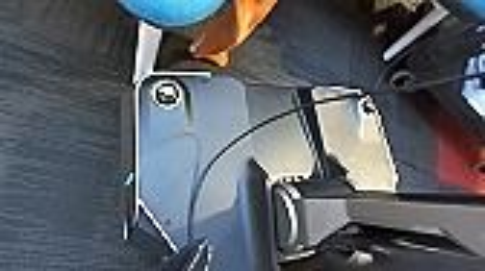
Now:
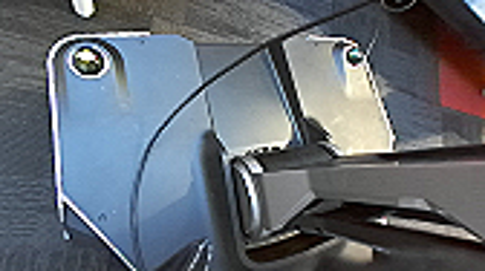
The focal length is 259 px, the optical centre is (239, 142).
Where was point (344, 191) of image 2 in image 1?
[376, 218]
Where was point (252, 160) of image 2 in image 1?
[291, 186]
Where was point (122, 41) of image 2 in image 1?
[190, 80]
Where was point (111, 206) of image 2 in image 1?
[175, 213]
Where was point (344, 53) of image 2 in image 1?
[360, 104]
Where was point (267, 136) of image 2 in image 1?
[294, 167]
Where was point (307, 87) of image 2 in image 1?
[329, 129]
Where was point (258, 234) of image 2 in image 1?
[292, 248]
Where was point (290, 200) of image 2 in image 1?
[327, 222]
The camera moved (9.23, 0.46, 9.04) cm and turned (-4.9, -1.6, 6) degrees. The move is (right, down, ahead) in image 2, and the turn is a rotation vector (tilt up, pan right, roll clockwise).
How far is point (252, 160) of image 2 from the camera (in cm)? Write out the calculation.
Match in image 1: (291, 186)
Lens distortion: small
Without the rotation = (291, 186) rotated by (4.9, 1.6, -6) degrees = (301, 158)
Parallax in x = 301 - 252 = 49 px
Pixels from centre = 301 - 239 = 62 px
Depth = (focal length · move right - pixels from centre · move ahead) / parallax = (259 · 9.23 - 62 · 9.04) / 49 = (2390.57 - 560.48) / 49 = 1830.09 / 49 = 37.3 cm
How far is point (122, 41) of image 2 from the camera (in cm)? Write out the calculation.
Match in image 1: (190, 80)
Lens distortion: small
Without the rotation = (190, 80) rotated by (4.9, 1.6, -6) degrees = (189, 62)
Parallax in x = 189 - 122 = 67 px
Pixels from centre = 189 - 239 = -50 px
Depth = (focal length · move right - pixels from centre · move ahead) / parallax = (259 · 9.23 - (-50) · 9.04) / 67 = (2390.57 - (-452)) / 67 = 2842.57 / 67 = 42.4 cm
